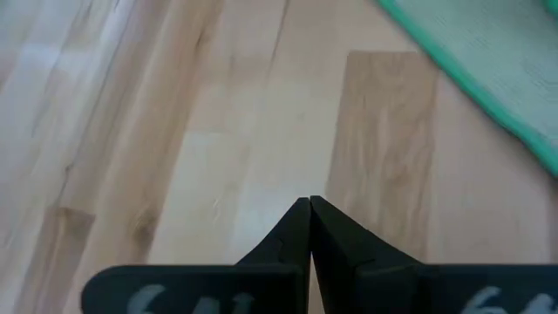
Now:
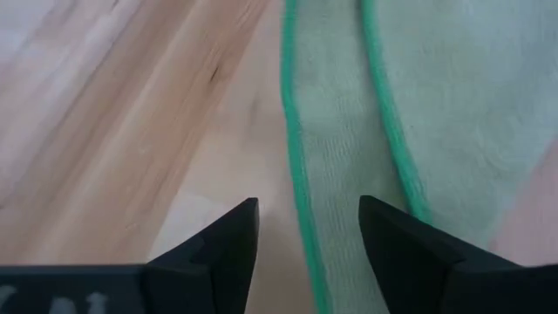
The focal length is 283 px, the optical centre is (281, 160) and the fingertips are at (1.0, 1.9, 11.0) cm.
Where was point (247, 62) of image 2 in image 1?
[223, 23]
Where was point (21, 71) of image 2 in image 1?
[62, 73]
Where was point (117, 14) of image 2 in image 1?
[120, 11]
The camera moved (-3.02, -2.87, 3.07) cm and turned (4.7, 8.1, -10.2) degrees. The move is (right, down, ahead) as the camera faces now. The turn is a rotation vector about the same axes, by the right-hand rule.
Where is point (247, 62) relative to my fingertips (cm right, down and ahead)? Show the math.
Same point in image 1: (223, 23)
Lens distortion: small
With the camera's turn undone = (223, 23) rotated by (-4.7, -8.1, 10.2) degrees = (207, 35)
Parallax in x = 207 − 247 = -40 px
Pixels from centre = 207 − 281 = -74 px
Depth = (focal length × move right − pixels from centre × move ahead) / parallax = (283 × (-3.02) − (-74) × 3.07) / (-40) = (-854.66 − (-227.18)) / (-40) = -627.48 / (-40) = 15.7 cm
Right of the camera = (x − centre x) × depth / focal length = (247 − 281) × 15.7 / 283 = -1.9 cm
Down from the camera = (y − centre y) × depth / focal length = (62 − 160) × 15.7 / 283 = -5.4 cm
From the fingertips = (right, down, depth) − fingertips = (-1.9, -5.4, 15.7) − (1.0, 1.9, 11.0) = (-2.9, -7.3, 4.7) cm
Between the fingers? no
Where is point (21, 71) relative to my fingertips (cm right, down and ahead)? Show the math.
Same point in image 1: (62, 73)
Lens distortion: small
With the camera's turn undone = (62, 73) rotated by (-4.7, -8.1, 10.2) degrees = (18, 44)
Parallax in y = 44 − 71 = -27 px
Pixels from centre = 44 − 160 = -116 px
Depth = (focal length × move down − pixels from centre × move ahead) / parallax = (283 × (-2.87) − (-116) × 3.07) / (-27) = (-812.21 − (-356.12)) / (-27) = -456.09 / (-27) = 16.9 cm
Right of the camera ≈ -15.7 cm
Down from the camera ≈ -5.4 cm
From the fingertips = (right, down, depth) − fingertips = (-15.7, -5.4, 16.9) − (1.0, 1.9, 11.0) = (-16.7, -7.3, 5.9) cm
Between the fingers? no
